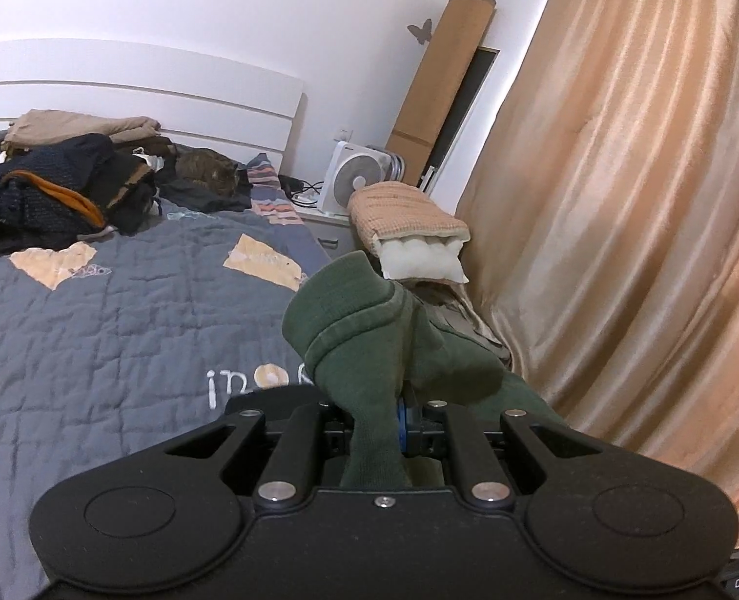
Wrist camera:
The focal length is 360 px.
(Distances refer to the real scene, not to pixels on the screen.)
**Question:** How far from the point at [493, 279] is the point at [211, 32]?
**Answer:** Roughly 1.528 meters.

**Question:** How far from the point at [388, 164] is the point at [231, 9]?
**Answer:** Roughly 1.033 meters.

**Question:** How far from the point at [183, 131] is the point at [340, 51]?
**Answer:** Roughly 0.803 meters.

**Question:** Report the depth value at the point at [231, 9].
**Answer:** Maybe 1.084 meters.

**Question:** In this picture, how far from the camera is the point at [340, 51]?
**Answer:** It's roughly 1.422 meters from the lens.

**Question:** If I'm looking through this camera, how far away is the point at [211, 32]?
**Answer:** 1.107 meters or so.

